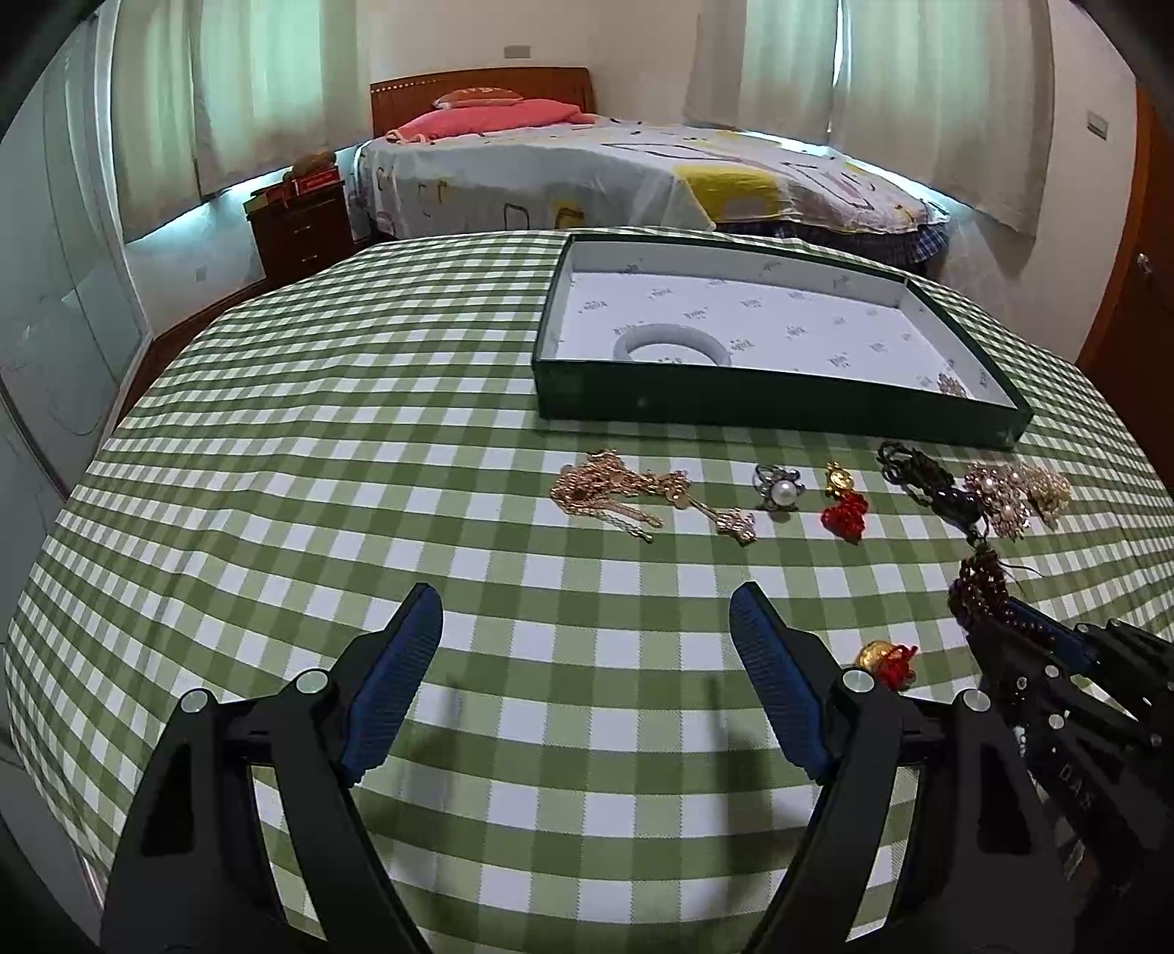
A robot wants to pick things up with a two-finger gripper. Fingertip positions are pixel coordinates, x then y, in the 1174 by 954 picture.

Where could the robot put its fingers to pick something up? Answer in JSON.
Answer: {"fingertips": [[723, 500], [825, 488]]}

